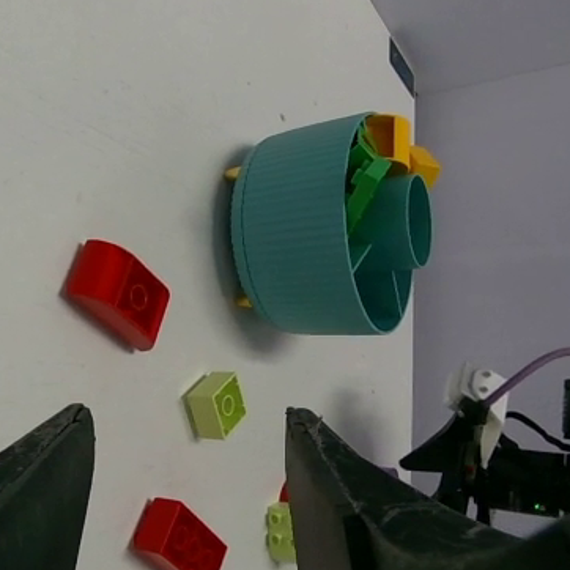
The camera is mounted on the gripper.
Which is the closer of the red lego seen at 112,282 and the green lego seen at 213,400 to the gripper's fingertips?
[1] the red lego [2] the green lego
1
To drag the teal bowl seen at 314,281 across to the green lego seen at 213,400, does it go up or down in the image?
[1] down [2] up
1
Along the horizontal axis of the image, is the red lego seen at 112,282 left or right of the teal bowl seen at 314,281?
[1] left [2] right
1
